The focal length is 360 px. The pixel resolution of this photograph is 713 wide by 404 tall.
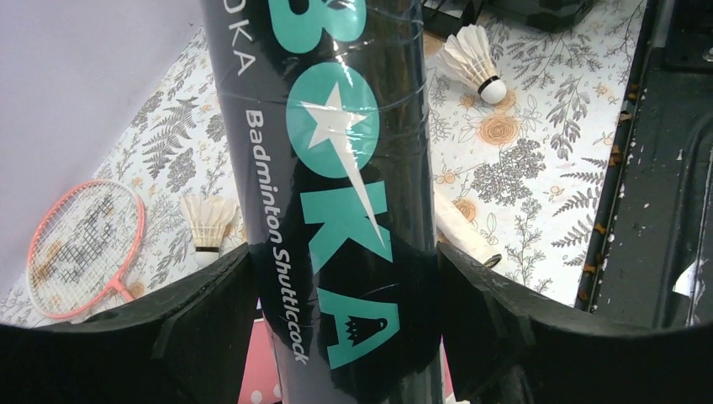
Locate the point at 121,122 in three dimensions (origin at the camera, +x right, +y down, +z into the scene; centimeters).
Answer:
(-41.6, -14.7, 63.0)

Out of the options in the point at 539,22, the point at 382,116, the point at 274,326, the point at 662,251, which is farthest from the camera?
the point at 539,22

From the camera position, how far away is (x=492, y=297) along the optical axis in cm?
8.8

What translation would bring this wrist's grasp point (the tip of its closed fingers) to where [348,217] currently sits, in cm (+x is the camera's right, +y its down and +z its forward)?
(0.0, -1.6, -5.2)

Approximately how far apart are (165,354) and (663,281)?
0.361 metres

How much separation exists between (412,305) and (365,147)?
0.171 feet

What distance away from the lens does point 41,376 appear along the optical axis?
1.83 inches

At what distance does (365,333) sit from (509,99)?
0.378 metres

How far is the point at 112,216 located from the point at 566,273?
0.593 metres

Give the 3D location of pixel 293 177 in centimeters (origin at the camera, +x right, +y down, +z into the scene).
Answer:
(-1.7, -0.8, 9.5)

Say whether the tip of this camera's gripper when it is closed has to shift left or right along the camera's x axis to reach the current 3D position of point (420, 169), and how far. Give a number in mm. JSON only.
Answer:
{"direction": "right", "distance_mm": 20}

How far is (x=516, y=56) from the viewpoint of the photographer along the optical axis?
43.0 centimetres

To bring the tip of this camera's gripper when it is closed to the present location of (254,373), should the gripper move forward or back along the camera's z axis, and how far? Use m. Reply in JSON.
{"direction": "forward", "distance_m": 0.201}

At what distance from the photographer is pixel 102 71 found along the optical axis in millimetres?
589

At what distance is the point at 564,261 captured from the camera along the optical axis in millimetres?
320

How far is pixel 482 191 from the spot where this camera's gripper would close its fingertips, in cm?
25.9

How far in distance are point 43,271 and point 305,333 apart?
2.027ft

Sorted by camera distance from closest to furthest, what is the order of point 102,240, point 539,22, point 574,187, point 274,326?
point 274,326
point 574,187
point 539,22
point 102,240

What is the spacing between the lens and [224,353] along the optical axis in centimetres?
10.0

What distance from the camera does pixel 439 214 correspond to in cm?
35.1

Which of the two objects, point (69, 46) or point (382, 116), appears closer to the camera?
point (382, 116)

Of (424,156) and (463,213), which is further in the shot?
(463,213)

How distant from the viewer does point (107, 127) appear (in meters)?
0.617

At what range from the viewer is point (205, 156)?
1.728 ft

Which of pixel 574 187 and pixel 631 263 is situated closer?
pixel 631 263

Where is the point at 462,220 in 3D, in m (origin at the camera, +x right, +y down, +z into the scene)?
(0.098, 0.014, 0.342)

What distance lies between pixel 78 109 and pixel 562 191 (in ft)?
2.293
